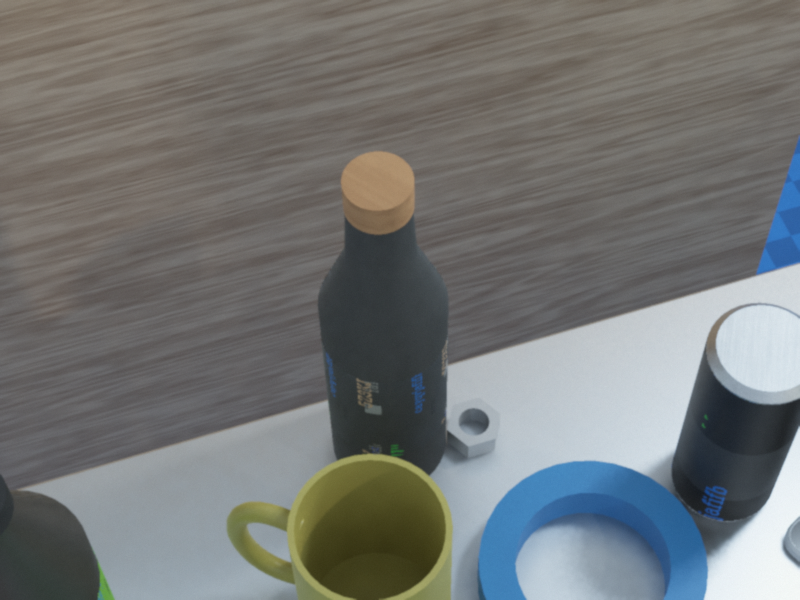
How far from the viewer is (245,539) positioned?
0.772 metres

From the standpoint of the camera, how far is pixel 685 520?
0.808m

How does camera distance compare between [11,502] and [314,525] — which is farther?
[314,525]

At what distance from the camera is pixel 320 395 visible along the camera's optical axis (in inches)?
52.79

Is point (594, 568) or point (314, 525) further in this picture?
point (594, 568)

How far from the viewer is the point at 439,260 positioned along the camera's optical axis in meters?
1.227

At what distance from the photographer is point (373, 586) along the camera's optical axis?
813 millimetres

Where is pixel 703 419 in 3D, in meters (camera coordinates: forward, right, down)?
(0.764, 0.143, 0.056)

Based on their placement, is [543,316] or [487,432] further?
[543,316]

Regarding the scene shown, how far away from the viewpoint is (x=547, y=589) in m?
0.815

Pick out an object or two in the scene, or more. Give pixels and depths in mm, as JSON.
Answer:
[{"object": "mug", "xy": [357, 533], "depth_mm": 800}, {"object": "bottle", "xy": [384, 323], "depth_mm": 716}]

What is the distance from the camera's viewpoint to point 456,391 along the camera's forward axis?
0.876m

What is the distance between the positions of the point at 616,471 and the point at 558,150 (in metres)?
0.385

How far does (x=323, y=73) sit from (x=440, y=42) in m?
0.076

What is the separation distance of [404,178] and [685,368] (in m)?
0.278

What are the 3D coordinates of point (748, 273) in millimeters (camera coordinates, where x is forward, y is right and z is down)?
(1402, 300, -23)

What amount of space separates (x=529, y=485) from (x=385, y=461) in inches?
4.48

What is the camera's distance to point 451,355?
135.5 cm
